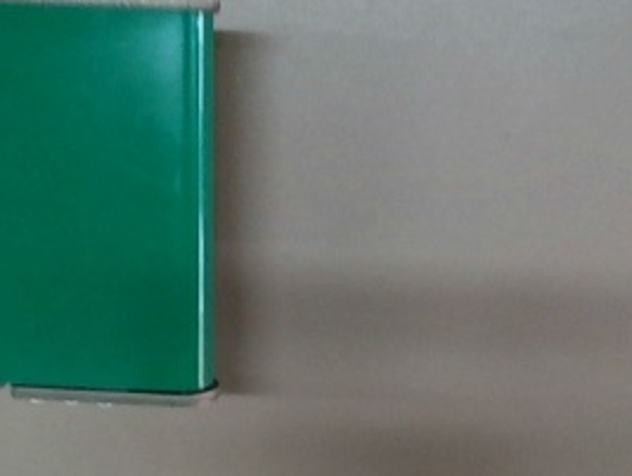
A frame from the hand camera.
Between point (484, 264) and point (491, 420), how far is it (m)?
0.076
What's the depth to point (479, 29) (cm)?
39.9
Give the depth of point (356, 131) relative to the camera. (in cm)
41.3
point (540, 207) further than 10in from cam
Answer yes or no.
yes
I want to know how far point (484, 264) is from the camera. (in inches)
16.4
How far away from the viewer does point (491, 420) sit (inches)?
16.8
